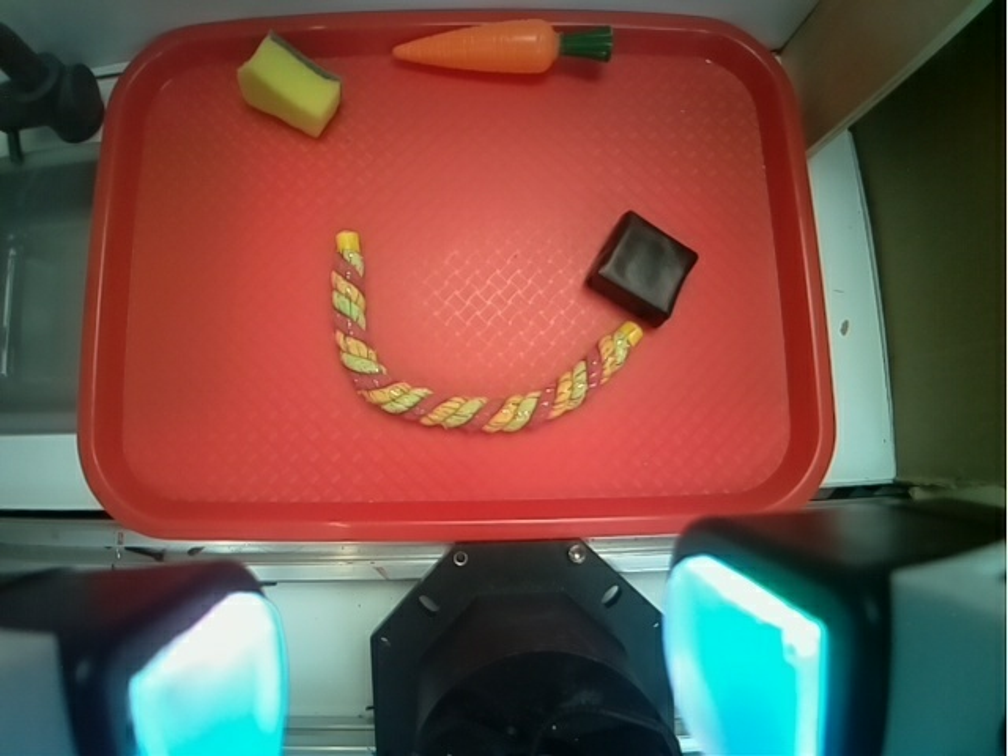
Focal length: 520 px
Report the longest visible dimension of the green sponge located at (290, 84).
It measures roughly 2.0 in.
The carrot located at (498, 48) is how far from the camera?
It's roughly 11.1 in from the lens.
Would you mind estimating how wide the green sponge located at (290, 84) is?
Looks like 1.4 in.
